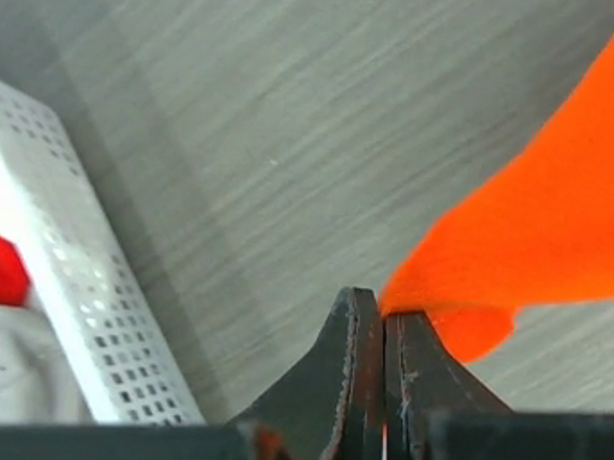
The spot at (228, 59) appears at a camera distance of 42.8 centimetres.
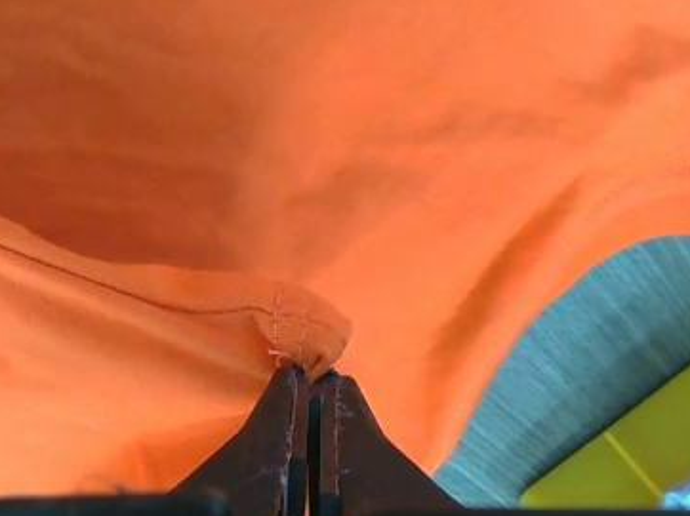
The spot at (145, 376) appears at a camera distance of 15.5 centimetres.
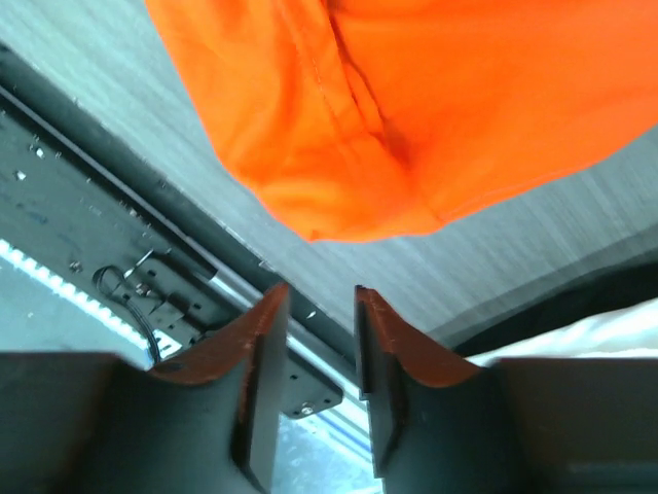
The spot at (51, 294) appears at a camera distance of 33.1 centimetres.
